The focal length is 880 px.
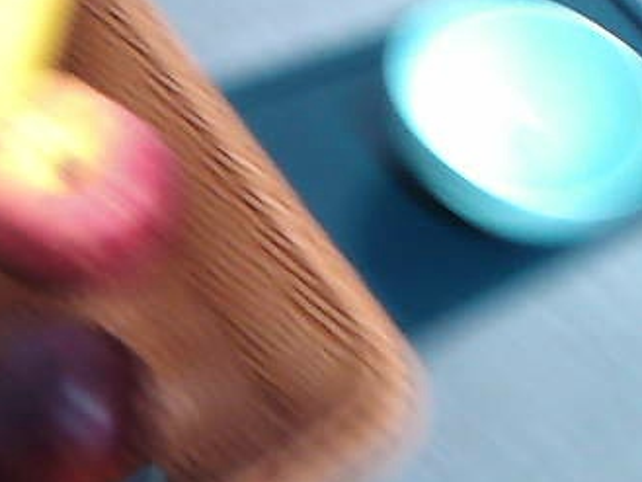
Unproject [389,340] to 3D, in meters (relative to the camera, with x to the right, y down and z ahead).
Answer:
(0.023, 0.034, 0.301)

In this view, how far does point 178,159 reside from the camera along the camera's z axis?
1.170 ft

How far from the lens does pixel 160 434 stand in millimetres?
328

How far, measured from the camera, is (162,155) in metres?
0.330

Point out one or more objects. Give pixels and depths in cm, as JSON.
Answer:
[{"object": "plum", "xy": [49, 416], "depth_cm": 27.1}]

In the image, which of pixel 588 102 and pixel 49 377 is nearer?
pixel 49 377

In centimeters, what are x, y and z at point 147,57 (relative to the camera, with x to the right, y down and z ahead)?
(-6.7, -7.1, 36.0)

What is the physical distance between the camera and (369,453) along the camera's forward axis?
28.1cm

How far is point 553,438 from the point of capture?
0.354 meters

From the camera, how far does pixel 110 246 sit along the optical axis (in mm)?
315

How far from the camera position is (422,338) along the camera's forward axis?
0.372 metres

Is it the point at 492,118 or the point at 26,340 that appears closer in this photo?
the point at 26,340

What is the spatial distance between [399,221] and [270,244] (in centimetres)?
9.6

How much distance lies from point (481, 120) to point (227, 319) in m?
0.170

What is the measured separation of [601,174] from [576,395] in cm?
9.9

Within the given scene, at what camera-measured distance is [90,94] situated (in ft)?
1.061

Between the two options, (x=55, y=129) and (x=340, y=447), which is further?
(x=55, y=129)

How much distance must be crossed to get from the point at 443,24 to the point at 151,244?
17.1cm
